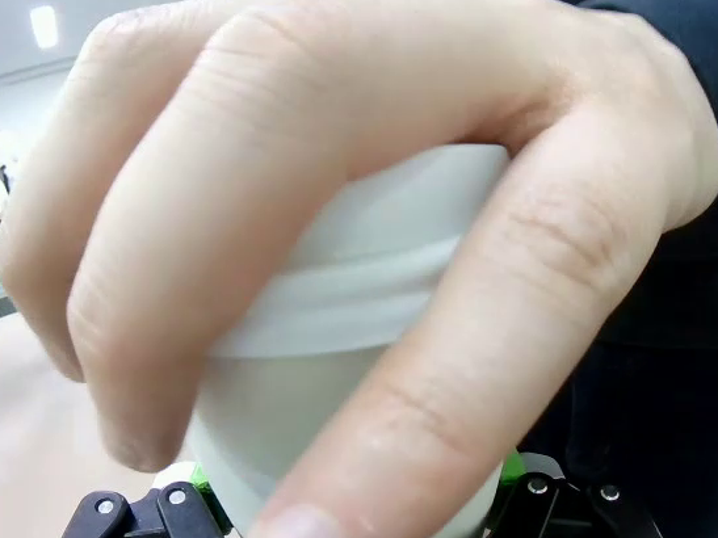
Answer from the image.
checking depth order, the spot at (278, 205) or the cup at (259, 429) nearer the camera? The spot at (278, 205).
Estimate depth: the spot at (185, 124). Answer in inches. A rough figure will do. Roughly 2 inches.
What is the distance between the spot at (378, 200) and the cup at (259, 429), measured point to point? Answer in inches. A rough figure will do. Roughly 2 inches.
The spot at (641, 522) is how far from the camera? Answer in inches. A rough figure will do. Roughly 3 inches.
